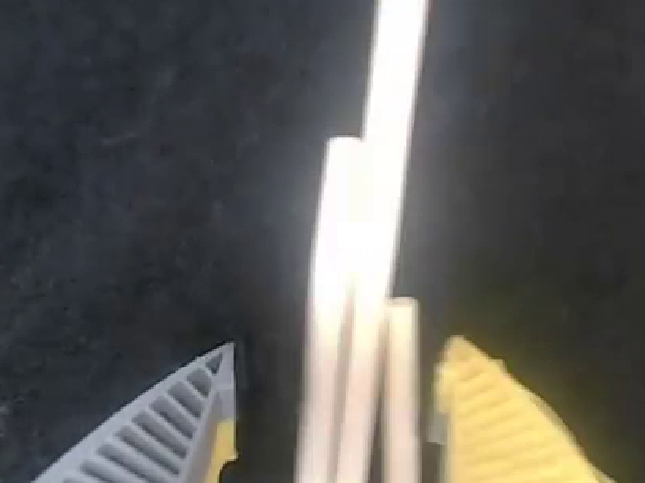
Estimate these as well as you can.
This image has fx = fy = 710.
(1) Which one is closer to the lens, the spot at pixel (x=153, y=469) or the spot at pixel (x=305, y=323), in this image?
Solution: The spot at pixel (x=153, y=469).
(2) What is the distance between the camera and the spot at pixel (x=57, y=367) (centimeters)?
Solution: Around 13 centimetres.
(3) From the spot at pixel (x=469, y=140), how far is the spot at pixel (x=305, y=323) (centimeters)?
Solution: Around 5 centimetres.
